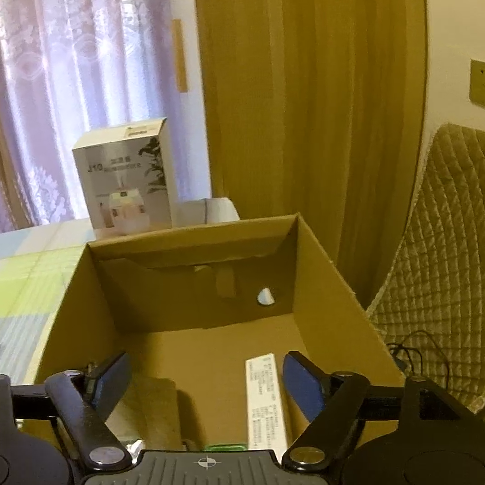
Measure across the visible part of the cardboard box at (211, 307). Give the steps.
Physical size ~ 20.1 cm
Edge pixels: (202, 226), (227, 442)
Apparent size = sqrt((227 - 202)**2 + (442 - 226)**2) = 217 px
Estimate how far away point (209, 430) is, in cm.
28.4
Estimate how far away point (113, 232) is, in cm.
53.5
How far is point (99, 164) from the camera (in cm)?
46.8
